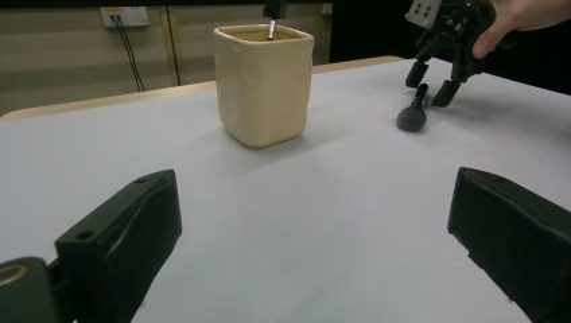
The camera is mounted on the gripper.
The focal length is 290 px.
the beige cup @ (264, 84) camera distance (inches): 10.5
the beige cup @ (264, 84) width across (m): 0.095
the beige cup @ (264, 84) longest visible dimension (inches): 5.4
